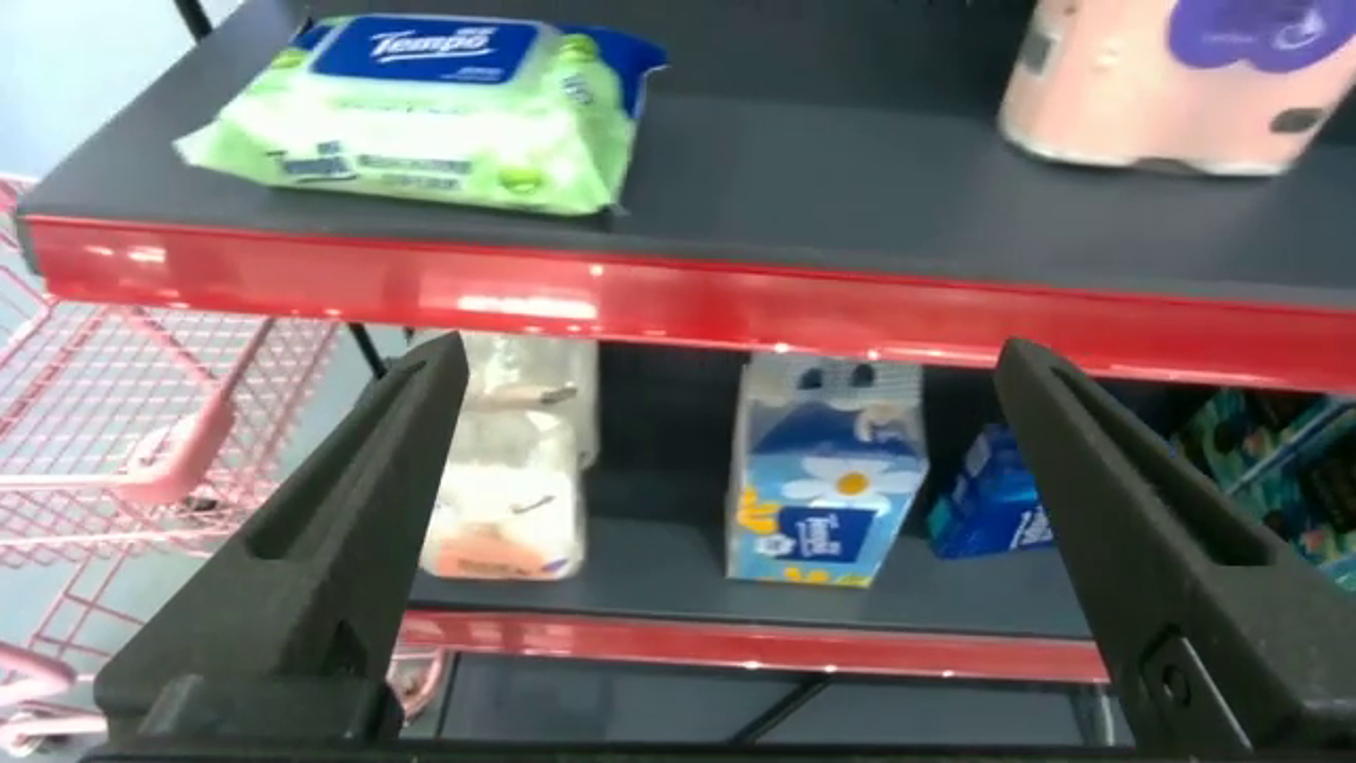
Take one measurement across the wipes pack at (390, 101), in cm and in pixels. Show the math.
Actual size ≈ 17.9 cm
Endpoints: (244, 87), (636, 127)
Apparent size = √((636 - 244)² + (127 - 87)²) = 394 px
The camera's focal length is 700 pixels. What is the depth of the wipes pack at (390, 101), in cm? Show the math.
Depth = focal length × actual size / apparent size = 700 × 17.9 / 394 = 31.8 cm
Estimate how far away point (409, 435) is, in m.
0.103
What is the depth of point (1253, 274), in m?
0.319
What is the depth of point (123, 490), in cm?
47.5
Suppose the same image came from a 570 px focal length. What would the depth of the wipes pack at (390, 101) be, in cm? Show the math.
Depth = focal length × actual size / apparent size = 570 × 17.9 / 394 = 25.9 cm
